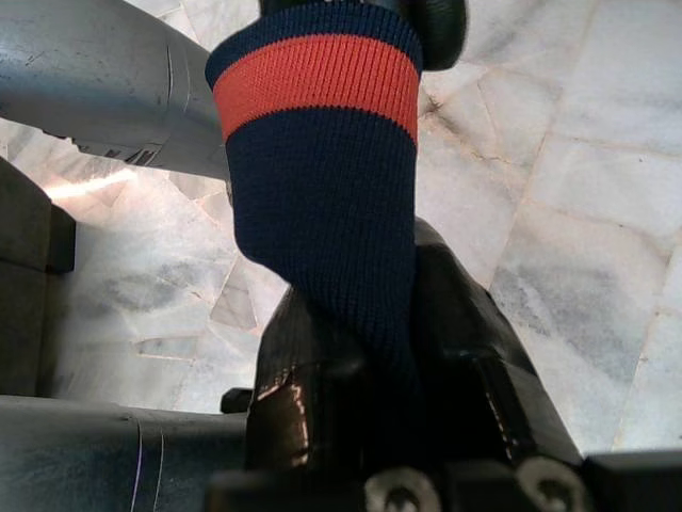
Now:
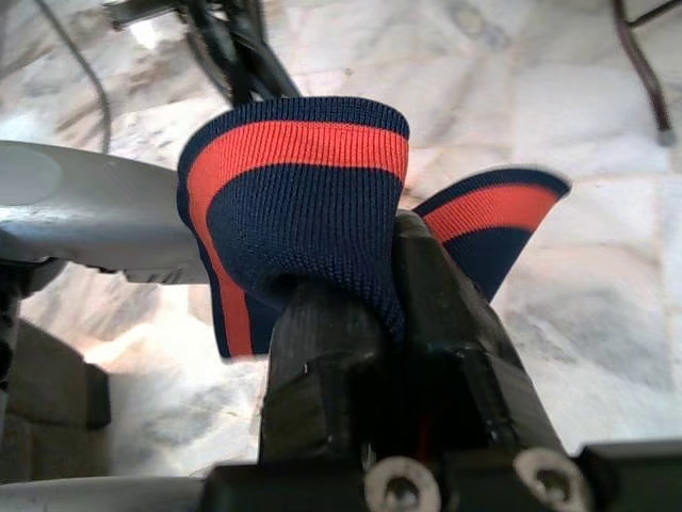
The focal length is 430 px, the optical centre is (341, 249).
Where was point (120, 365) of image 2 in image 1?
[90, 216]
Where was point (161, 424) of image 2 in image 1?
[124, 285]
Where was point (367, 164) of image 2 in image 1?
moved
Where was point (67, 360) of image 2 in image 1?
[32, 200]
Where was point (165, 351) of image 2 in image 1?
[139, 214]
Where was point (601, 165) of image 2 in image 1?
[654, 138]
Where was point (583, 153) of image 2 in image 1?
[640, 117]
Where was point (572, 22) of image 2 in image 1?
out of view
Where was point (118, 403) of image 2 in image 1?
[83, 254]
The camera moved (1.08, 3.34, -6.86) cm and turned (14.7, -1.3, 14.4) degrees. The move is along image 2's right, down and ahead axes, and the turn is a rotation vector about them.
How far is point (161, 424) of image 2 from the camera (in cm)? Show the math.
In image 1: (124, 285)
Lens distortion: small
Without the rotation = (124, 285) rotated by (-14.7, 1.3, -14.4) degrees = (152, 456)
Disparity in y = 456 - 424 = 32 px
Pixels from centre = 456 - 249 = 207 px
Depth = (focal length × move down - pixels from centre × move ahead) / disparity = (430 × 3.34 - 207 × (-6.86)) / 32 = (1436.2 - (-1420.02)) / 32 = 2856.22 / 32 = 89.3 cm
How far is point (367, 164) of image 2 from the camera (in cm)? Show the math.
In image 1: it moved, so can't triangulate
Estimated depth ≈ 7.0 cm
